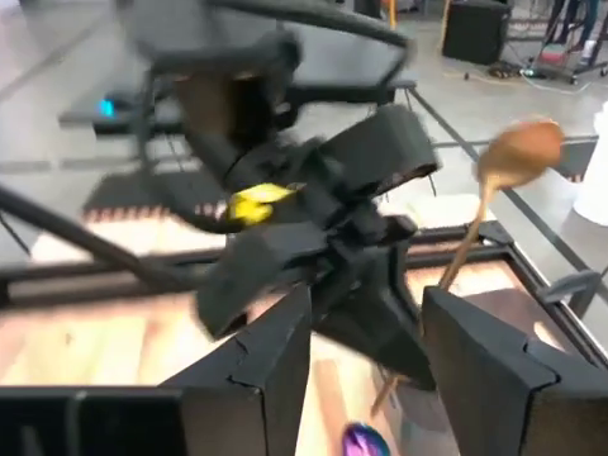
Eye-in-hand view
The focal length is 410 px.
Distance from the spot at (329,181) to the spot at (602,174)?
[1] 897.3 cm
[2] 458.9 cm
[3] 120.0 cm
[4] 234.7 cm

4

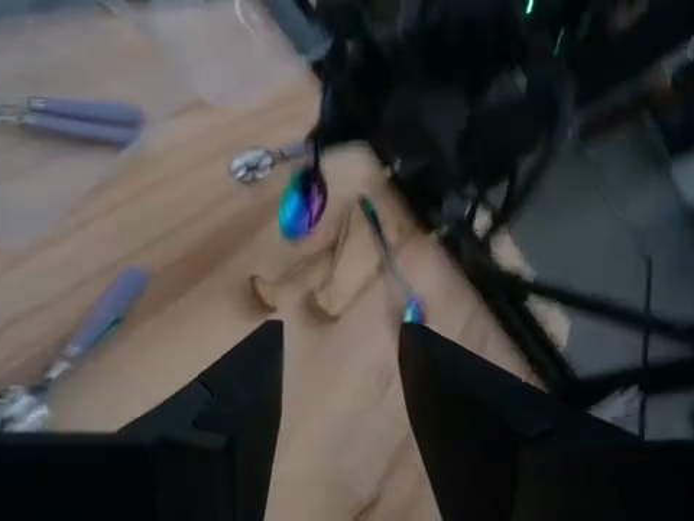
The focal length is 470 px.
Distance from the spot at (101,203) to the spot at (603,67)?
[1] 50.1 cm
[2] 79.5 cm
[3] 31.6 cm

1

